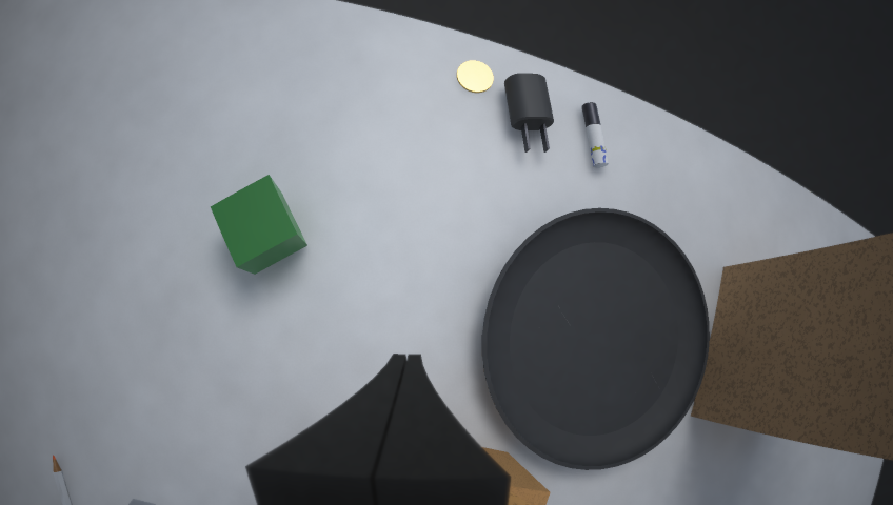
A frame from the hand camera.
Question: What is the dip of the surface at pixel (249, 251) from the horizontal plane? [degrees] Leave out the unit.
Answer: 1

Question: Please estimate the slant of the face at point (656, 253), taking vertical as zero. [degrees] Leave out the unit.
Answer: 66

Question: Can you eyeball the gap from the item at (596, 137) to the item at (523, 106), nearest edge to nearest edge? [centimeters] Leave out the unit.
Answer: 3

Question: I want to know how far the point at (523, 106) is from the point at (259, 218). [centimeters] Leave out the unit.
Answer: 16

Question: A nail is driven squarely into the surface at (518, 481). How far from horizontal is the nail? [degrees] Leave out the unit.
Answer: 0

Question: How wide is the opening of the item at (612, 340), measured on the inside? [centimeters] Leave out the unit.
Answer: 16

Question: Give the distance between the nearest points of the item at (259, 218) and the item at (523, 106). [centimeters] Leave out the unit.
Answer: 14

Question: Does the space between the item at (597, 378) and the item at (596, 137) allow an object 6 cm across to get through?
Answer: no

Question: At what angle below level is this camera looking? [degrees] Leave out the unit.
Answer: 78

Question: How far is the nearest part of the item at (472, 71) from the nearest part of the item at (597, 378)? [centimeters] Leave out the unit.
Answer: 10

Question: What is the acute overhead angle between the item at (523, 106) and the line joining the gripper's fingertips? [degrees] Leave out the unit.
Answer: 85

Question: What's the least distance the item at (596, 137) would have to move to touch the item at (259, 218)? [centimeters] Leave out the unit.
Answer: 18

